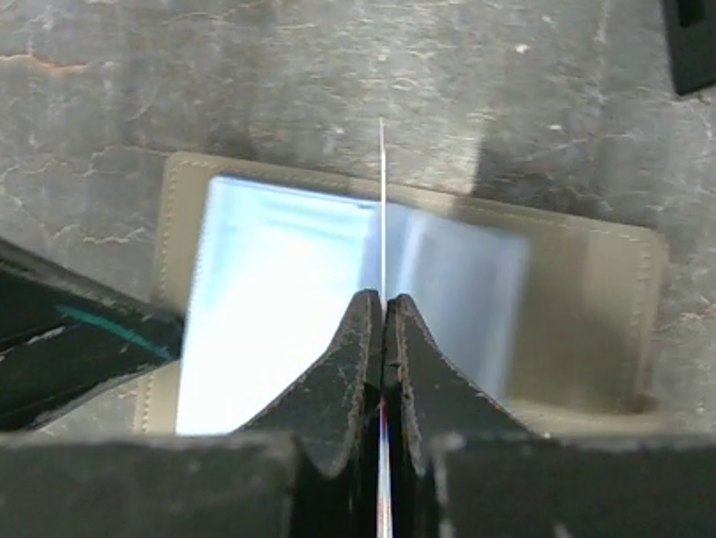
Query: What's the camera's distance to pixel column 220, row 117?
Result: 247 mm.
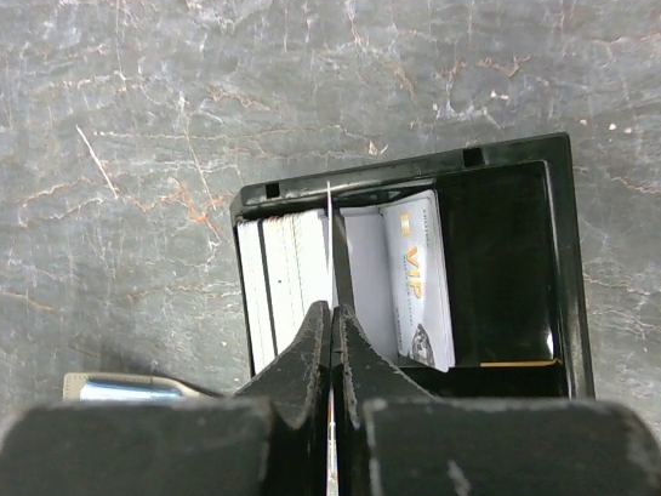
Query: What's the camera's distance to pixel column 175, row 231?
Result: 340 mm.
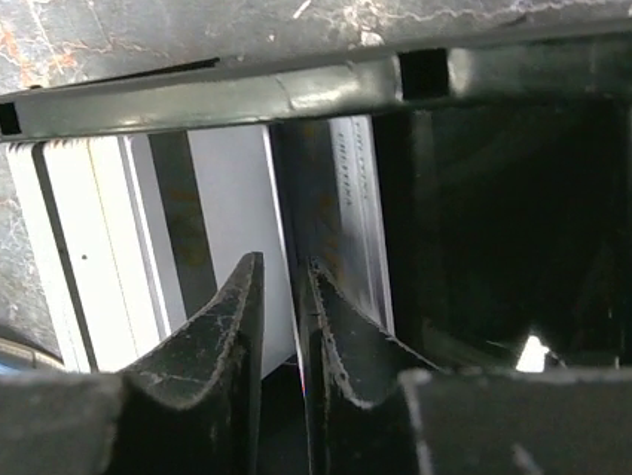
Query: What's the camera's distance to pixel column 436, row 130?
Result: 157 mm.
